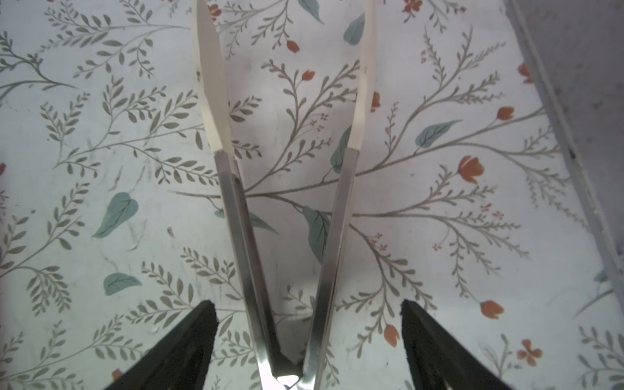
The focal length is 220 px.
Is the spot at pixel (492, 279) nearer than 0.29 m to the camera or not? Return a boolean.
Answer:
true
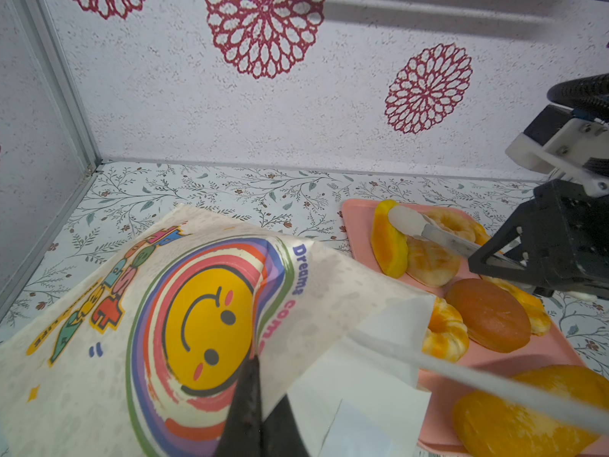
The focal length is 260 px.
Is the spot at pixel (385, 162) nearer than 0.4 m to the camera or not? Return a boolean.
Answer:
false
